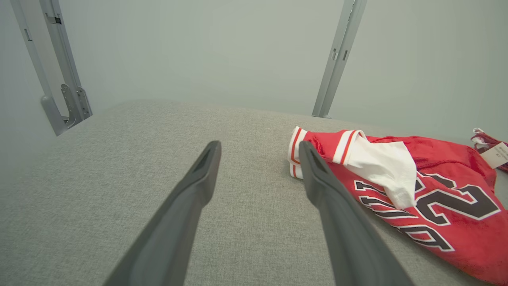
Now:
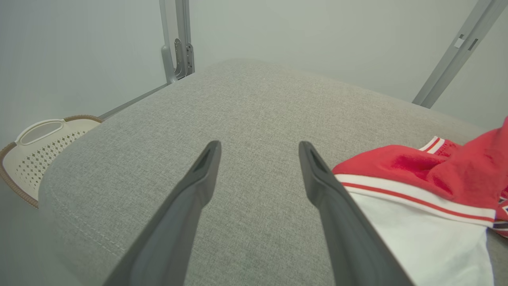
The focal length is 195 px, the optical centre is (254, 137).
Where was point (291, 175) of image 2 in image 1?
hidden
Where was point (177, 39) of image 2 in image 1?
[63, 85]
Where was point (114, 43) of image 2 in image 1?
out of view
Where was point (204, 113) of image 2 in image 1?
[63, 189]
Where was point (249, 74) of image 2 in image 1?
[135, 120]
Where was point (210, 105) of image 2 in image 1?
[74, 175]
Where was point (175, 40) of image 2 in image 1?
[61, 86]
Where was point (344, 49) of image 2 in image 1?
[244, 73]
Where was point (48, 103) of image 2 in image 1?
out of view
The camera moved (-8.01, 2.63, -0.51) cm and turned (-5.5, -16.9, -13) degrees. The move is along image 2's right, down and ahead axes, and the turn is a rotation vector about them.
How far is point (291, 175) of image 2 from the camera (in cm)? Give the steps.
Match in image 1: hidden, so can't triangulate
Depth by eye ~ 20.6 cm
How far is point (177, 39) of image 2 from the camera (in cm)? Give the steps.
Match in image 1: (63, 85)
Lens distortion: too large to triangulate
Depth by eye ~ 78.7 cm
